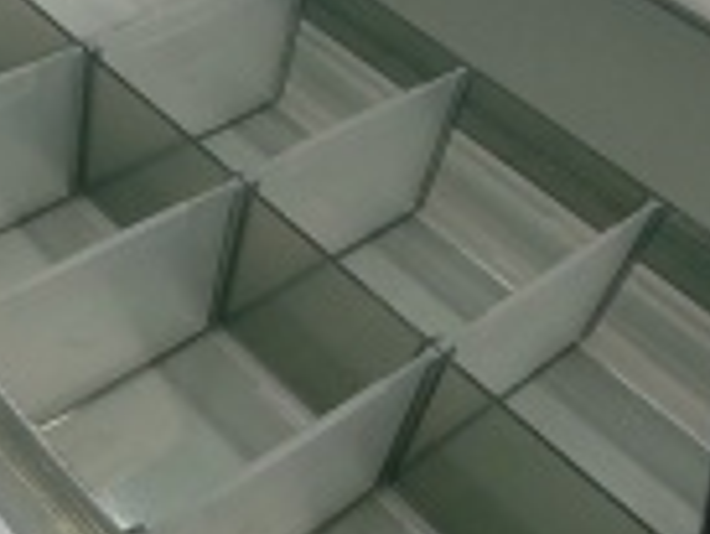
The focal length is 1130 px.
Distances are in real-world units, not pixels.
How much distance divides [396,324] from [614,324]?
0.248 ft

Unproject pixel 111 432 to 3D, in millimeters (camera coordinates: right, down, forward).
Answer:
(-47, 32, 211)

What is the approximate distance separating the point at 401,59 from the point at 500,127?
0.094ft

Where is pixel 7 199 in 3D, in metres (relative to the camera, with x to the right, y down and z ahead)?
(-0.075, -0.015, 0.237)

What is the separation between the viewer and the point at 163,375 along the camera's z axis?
22.4cm

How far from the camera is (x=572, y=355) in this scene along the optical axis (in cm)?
25.3

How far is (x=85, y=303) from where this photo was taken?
19.4cm

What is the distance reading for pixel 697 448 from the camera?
24.2 centimetres

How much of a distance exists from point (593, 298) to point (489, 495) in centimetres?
6.0

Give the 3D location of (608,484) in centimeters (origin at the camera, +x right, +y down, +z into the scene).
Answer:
(4.8, 4.3, 23.1)

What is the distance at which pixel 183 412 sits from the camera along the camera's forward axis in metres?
0.219

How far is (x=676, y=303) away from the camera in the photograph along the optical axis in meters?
0.239

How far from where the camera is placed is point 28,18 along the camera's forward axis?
0.777ft

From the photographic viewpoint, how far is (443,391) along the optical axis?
19.3 cm

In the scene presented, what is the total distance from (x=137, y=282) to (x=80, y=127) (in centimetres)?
5.2

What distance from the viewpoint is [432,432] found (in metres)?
0.199

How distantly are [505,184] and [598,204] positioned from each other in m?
0.023

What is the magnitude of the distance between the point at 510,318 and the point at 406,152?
5.8 centimetres
